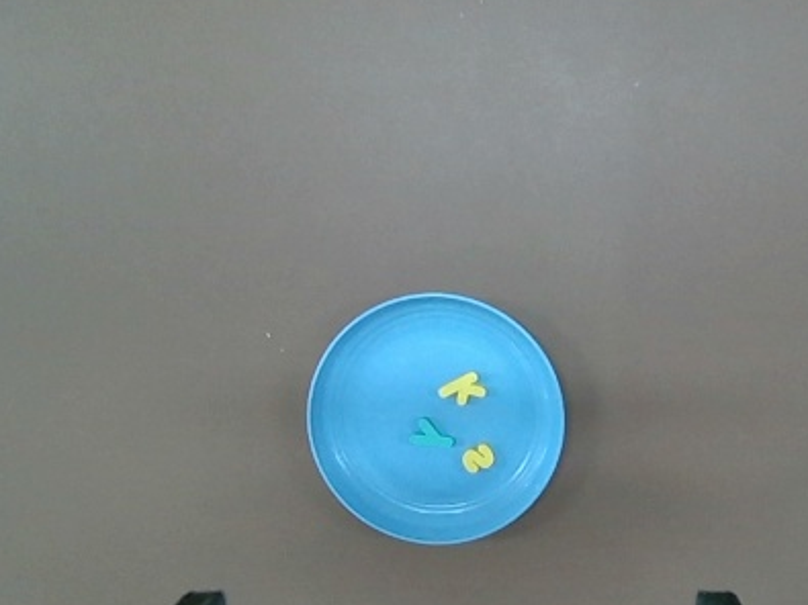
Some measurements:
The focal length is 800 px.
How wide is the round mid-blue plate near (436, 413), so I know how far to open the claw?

Around 20 cm across.

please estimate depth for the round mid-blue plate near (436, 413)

Its depth is about 62 cm.

